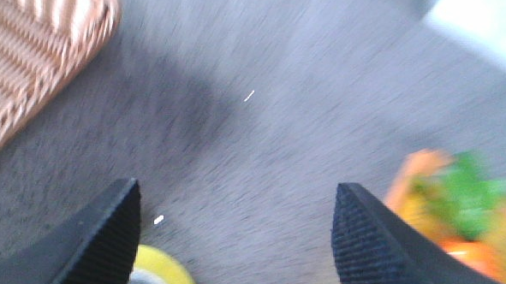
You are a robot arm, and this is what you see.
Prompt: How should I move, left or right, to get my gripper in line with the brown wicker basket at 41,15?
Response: For alignment with the brown wicker basket at 41,15, the direction of travel is left.

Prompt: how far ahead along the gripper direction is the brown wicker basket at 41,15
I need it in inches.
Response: The approach depth from the fingertips to the brown wicker basket at 41,15 is about 11.2 inches.

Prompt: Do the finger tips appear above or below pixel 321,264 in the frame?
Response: The finger tips appear above pixel 321,264 in the frame.

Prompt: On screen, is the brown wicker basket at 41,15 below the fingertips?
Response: No.

